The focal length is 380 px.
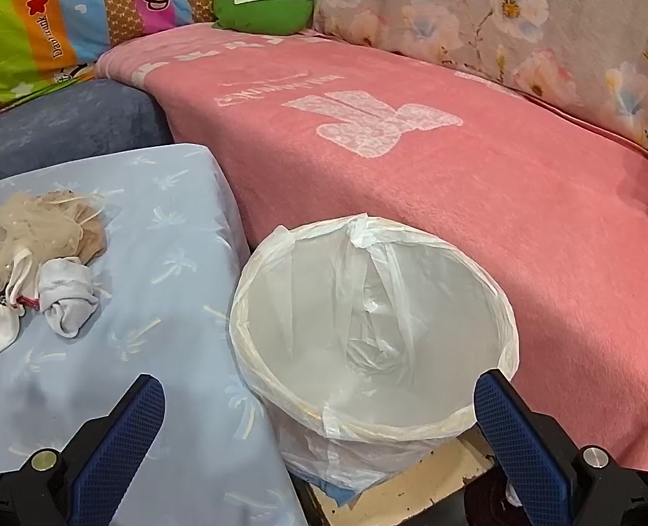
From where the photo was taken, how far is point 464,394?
1.199 feet

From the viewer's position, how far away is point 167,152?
53.5 centimetres

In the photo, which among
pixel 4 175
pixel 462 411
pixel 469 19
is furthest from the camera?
pixel 469 19

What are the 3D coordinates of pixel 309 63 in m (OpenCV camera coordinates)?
(-0.033, -0.470, 0.817)

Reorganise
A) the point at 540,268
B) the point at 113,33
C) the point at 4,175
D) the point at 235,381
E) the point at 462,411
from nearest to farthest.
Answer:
the point at 462,411 → the point at 235,381 → the point at 540,268 → the point at 4,175 → the point at 113,33

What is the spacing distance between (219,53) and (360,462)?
0.947 m

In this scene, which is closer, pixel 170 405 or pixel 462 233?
pixel 170 405

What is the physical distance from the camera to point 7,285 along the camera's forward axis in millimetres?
263

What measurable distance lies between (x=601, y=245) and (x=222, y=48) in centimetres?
97.4

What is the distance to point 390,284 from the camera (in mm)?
432

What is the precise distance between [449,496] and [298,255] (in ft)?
1.241

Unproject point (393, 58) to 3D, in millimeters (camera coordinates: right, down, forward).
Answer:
(193, -567, 940)

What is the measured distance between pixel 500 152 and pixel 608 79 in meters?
0.460

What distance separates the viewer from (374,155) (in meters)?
0.472

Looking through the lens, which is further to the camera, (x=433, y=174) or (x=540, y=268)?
(x=433, y=174)

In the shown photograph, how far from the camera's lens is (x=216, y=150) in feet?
2.056

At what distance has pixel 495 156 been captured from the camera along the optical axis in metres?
0.517

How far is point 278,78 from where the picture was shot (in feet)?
2.299

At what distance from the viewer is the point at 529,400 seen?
35.8cm

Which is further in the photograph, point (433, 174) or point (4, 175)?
point (4, 175)

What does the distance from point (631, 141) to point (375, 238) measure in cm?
75.9

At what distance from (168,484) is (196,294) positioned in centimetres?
17.3

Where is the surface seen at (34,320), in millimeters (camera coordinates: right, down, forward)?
(-274, 53, 283)
